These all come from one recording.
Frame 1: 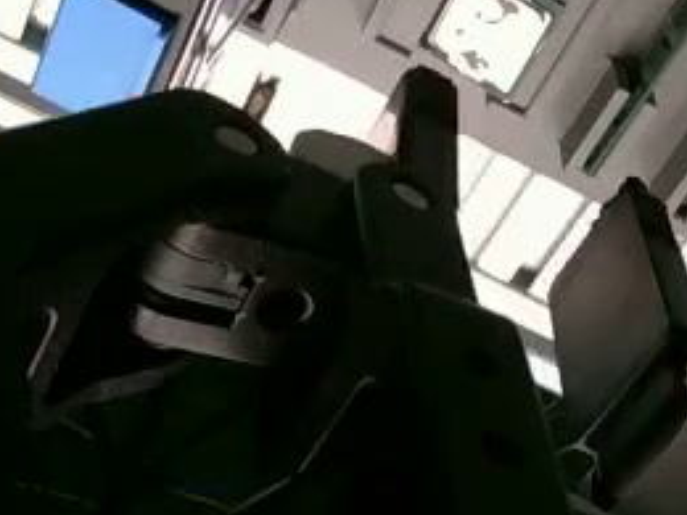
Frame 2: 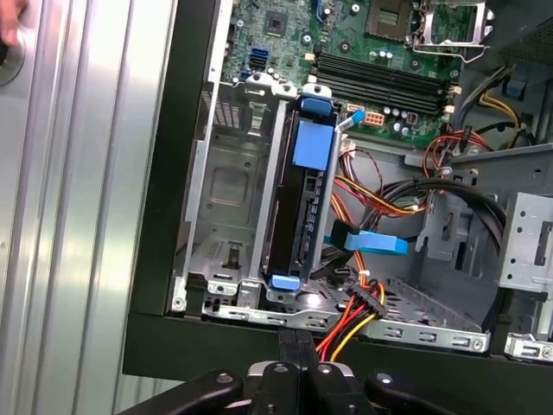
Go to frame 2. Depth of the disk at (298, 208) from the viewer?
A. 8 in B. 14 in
A
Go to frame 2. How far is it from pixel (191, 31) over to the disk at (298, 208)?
4 in.
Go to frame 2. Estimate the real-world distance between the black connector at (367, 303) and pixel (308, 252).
2 in.
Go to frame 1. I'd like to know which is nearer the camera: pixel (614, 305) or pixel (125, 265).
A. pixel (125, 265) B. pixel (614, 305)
A
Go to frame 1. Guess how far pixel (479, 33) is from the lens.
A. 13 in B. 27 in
A
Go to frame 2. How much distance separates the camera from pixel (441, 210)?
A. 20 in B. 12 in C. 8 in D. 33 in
B
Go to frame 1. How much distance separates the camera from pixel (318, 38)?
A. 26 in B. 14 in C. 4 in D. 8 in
B
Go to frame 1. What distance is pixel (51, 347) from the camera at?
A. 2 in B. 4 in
B
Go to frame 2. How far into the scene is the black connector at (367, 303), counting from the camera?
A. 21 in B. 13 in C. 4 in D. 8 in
D
